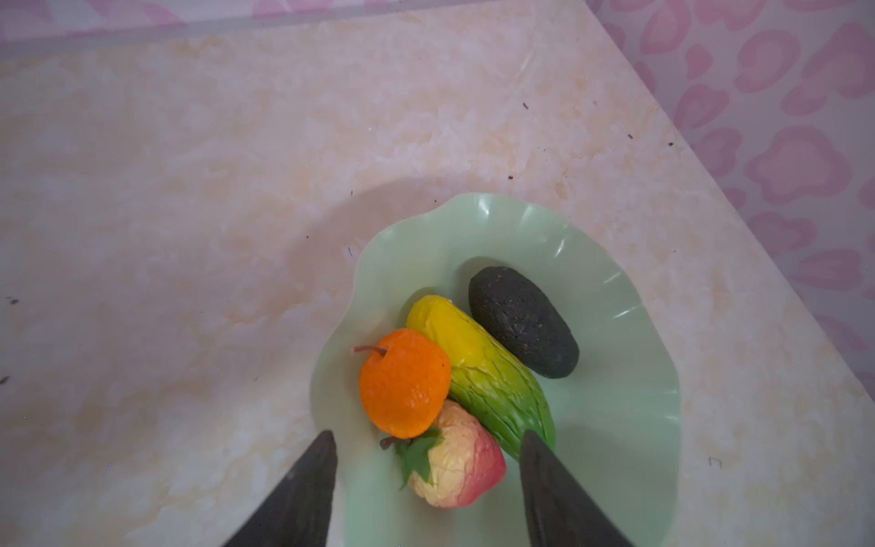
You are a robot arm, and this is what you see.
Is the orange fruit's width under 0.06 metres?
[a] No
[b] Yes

[b] Yes

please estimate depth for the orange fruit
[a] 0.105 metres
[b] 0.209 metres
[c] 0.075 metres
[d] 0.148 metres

[d] 0.148 metres

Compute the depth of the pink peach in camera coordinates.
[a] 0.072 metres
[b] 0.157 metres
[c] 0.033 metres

[b] 0.157 metres

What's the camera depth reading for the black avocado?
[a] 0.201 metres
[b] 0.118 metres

[a] 0.201 metres

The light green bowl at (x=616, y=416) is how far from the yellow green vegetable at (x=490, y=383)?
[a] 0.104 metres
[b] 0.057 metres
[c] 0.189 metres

[a] 0.104 metres

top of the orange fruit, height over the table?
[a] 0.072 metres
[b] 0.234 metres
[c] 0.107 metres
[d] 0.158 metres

[a] 0.072 metres

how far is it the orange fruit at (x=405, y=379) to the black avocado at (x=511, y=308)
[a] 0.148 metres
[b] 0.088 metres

[b] 0.088 metres

